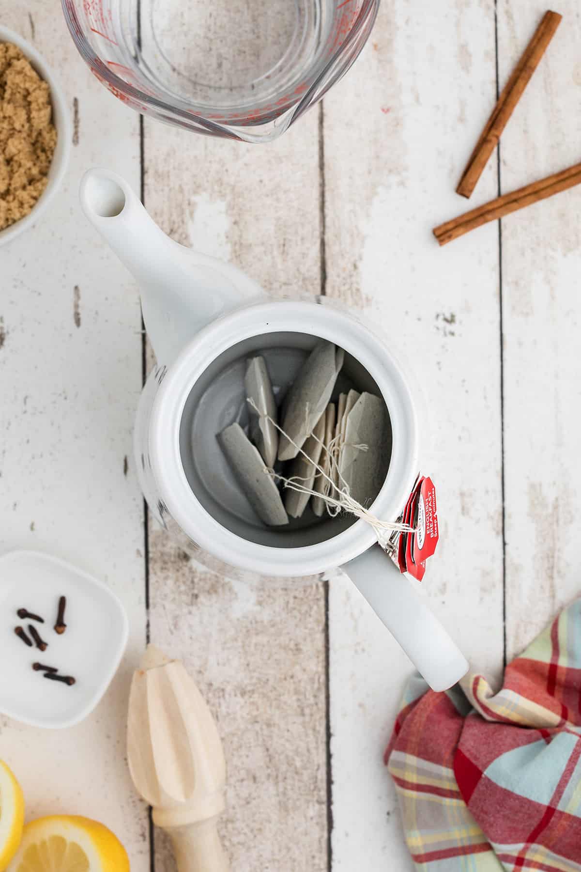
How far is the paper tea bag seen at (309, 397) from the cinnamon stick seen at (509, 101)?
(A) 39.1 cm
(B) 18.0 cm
B
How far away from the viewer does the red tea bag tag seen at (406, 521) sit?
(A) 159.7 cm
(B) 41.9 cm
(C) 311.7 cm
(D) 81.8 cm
B
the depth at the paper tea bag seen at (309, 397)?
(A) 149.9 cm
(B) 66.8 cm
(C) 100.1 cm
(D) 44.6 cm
D
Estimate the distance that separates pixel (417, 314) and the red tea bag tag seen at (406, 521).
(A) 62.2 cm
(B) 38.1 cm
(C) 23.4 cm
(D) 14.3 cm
D
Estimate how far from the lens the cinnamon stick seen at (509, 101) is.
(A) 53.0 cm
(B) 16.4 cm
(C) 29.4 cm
A
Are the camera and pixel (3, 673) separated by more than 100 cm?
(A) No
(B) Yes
A
